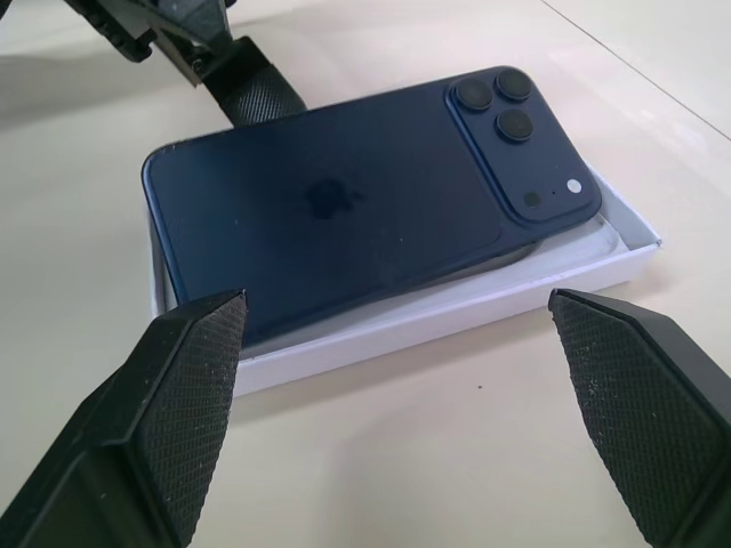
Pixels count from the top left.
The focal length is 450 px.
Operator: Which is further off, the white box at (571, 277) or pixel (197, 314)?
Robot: white box at (571, 277)
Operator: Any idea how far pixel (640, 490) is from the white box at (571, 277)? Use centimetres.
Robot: 12.1
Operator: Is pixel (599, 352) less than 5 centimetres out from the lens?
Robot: No
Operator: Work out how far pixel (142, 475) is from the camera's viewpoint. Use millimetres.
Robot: 57
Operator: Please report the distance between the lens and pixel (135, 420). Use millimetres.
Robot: 57
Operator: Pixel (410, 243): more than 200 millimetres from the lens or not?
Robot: No
